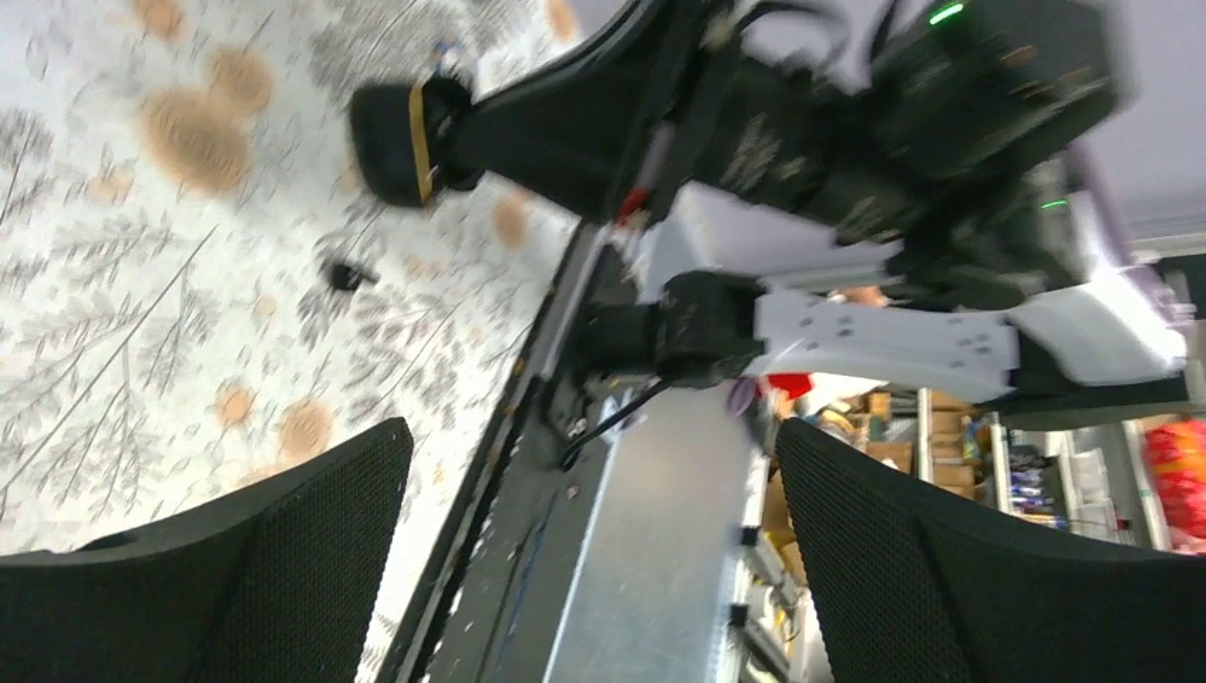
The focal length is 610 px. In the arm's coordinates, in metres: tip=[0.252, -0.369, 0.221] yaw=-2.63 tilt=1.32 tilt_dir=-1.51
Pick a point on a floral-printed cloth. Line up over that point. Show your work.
Floral-printed cloth: pixel (194, 369)
Spot straight below the gripper: (171, 438)
Error right in the picture ≈ 0.005 m
Error up in the picture ≈ 0.029 m
Picture right, in the arm's axes = (cos(yaw), sin(yaw)) = (cos(-2.63), sin(-2.63)) = (-0.872, -0.490)
Picture up, in the arm's axes = (-sin(yaw), cos(yaw)) = (0.490, -0.872)
Move = error right × picture right + error up × picture up = 0.005 × (-0.872, -0.490) + 0.029 × (0.490, -0.872) = (0.010, -0.028) m
Goal = tip + move = (0.252, -0.369) + (0.010, -0.028) = (0.262, -0.397) m
Length of the move = √(0.010² + (-0.028)²) = 0.030 m
Already lined up (within 0.02 m)? 0.030 ≥ 0.02, so no
